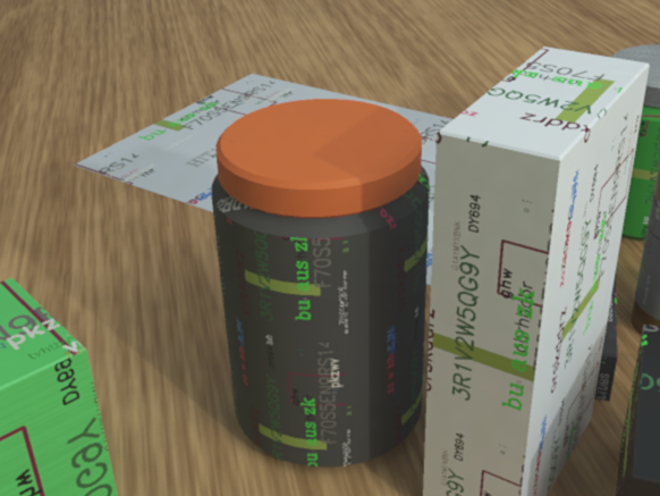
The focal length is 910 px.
Find the distance between the point at x=267, y=366 and the camera. (Unit: millimeters) Answer in JSON.
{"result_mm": 365}

Which is nearer to us in this shot, the box located at x=523, y=282 or the jar located at x=323, y=277? Answer in JSON.
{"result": "box"}

Could you estimate how far the point at x=403, y=267 is from the camera (millimeters)? Answer in JSON.
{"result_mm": 349}

